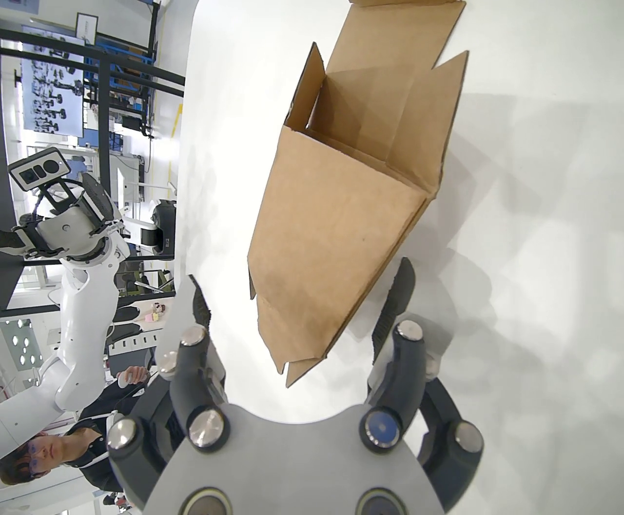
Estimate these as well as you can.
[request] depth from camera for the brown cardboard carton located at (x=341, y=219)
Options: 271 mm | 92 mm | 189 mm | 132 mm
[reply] 92 mm
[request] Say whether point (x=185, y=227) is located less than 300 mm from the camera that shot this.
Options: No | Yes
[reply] No
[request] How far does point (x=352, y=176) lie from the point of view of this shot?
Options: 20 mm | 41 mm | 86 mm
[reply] 86 mm
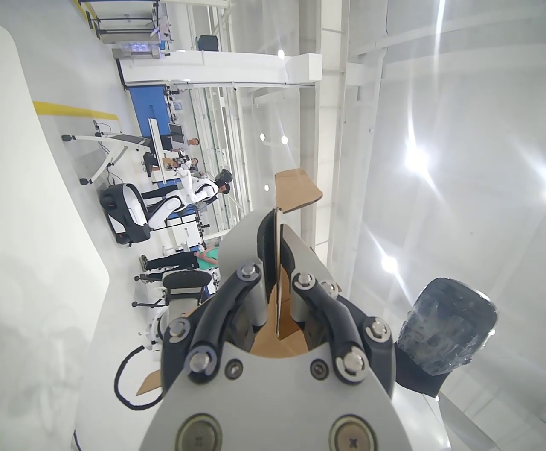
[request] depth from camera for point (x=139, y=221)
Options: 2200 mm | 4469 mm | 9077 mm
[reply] 2200 mm
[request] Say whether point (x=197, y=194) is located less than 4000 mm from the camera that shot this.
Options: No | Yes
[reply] Yes
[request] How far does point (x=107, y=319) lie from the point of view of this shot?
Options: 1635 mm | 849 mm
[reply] 1635 mm
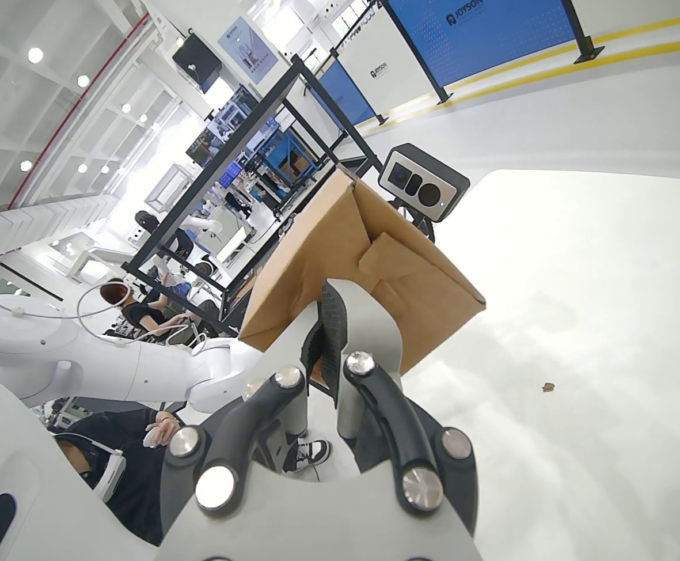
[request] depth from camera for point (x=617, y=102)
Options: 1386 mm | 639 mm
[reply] 1386 mm
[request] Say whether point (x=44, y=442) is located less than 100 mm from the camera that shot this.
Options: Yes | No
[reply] No
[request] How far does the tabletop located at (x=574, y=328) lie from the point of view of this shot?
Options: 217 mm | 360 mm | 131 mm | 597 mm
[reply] 360 mm
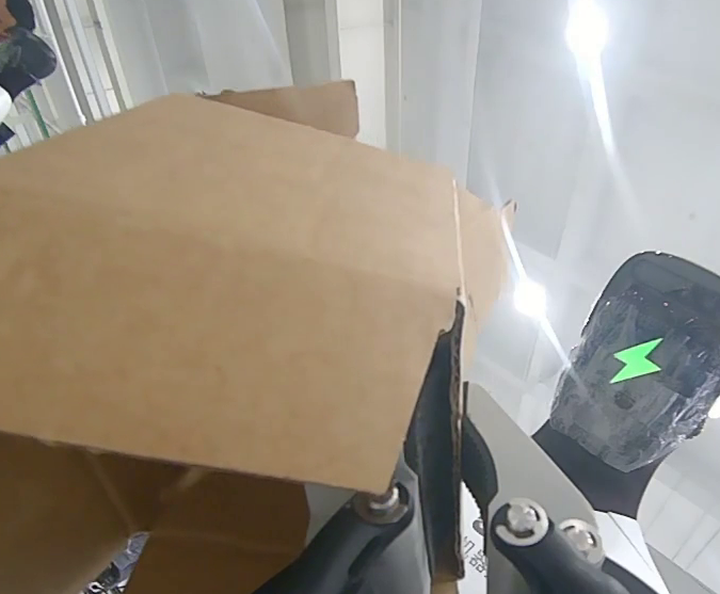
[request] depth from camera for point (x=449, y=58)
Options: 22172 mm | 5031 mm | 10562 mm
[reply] 5031 mm
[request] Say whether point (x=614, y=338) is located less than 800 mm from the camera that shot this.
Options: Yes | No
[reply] Yes
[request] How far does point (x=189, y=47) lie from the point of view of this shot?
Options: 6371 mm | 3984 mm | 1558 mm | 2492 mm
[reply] 6371 mm
